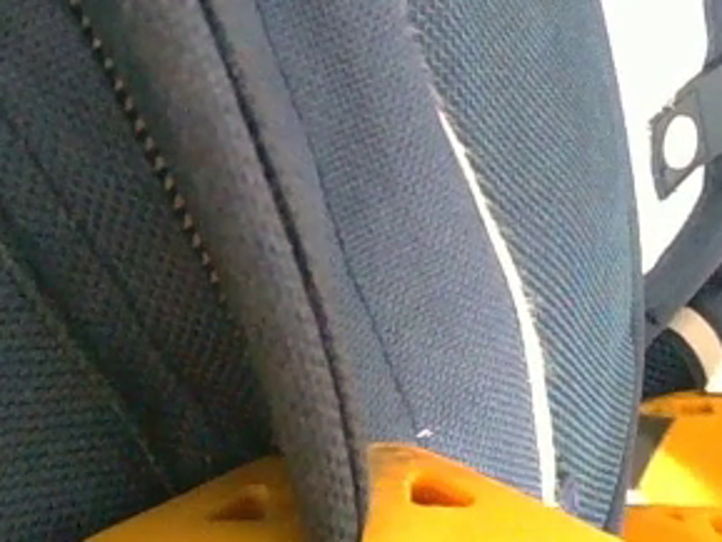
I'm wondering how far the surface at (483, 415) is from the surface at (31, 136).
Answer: around 6.3 centimeters
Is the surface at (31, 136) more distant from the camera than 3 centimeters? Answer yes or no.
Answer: yes
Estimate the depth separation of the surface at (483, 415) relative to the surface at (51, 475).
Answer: around 3.2 centimeters
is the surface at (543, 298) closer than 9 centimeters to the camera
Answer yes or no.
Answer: no
